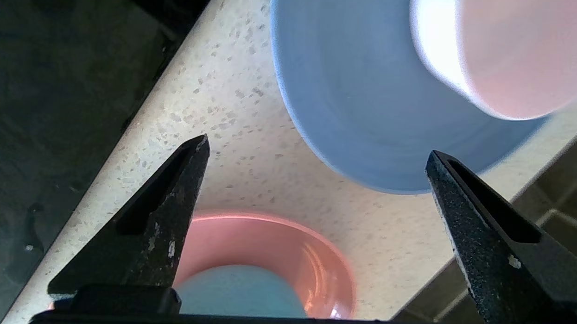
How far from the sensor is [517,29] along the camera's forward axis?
180 millimetres

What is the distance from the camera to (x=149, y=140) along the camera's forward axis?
160 millimetres

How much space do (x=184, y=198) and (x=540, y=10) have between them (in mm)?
223

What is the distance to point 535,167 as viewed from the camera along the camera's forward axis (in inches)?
9.42

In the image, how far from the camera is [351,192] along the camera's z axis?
0.686ft

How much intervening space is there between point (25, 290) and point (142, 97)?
0.469ft

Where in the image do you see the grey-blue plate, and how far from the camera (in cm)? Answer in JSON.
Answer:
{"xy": [364, 110], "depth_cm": 17.6}

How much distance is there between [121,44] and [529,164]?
291 millimetres

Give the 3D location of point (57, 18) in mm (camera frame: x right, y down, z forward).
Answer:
(-98, -61, 129)

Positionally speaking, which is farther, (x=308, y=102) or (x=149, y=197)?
(x=308, y=102)

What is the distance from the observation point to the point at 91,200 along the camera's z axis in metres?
0.166

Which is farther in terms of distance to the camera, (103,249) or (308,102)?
(308,102)

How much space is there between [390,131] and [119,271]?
16.6 centimetres

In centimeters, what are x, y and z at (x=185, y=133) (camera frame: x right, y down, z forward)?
(-5.6, -1.5, 16.4)

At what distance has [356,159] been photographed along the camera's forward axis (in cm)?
17.1

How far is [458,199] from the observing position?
8.8cm

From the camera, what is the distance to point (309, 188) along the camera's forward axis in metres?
0.200
